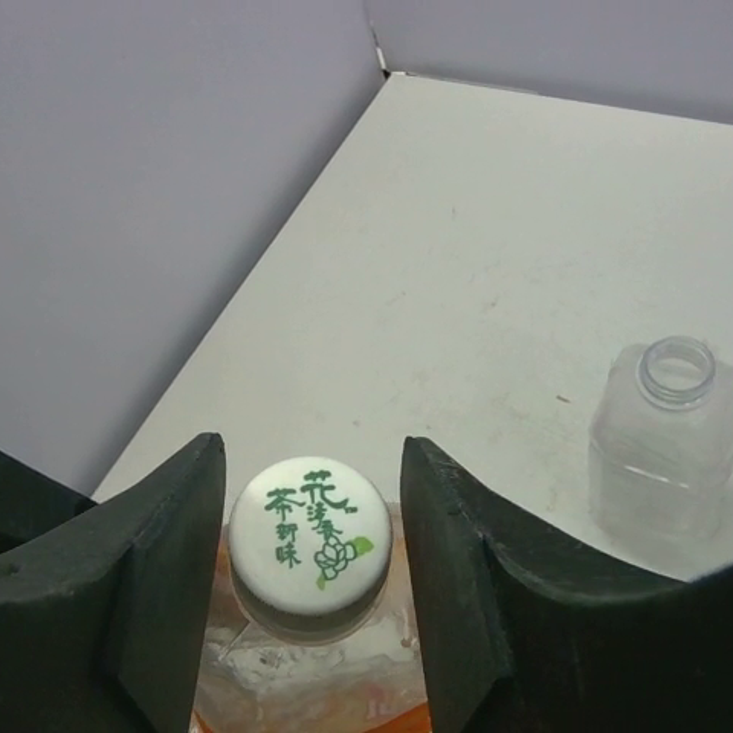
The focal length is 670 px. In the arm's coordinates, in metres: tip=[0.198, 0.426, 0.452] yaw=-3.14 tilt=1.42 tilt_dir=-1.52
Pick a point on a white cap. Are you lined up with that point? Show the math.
White cap: at (307, 519)
Going straight down, the gripper lands at: (510, 667)
Gap right in the image: about 0.007 m (measured parallel to the ground, though from here the point appears left of the landing spot)
Gap up in the image: about -0.024 m (measured parallel to the ground, though from here the point appears above the landing spot)
Image right, in the arm's axes = (cos(yaw), sin(yaw)) = (cos(-3.14), sin(-3.14)) = (-1.000, -0.002)
Image up, in the arm's axes = (-sin(yaw), cos(yaw)) = (0.002, -1.000)
Move = gap right * image right + gap up * image up = 0.007 * (-1.000, -0.002) + (-0.024) * (0.002, -1.000) = (-0.007, 0.024) m
New position = tip + move = (0.198, 0.426) + (-0.007, 0.024) = (0.191, 0.450) m
Length of the move = sqrt((-0.007)^2 + 0.024^2) = 0.025 m
Lined up (within 0.02 m)? 0.025 >= 0.02, so no
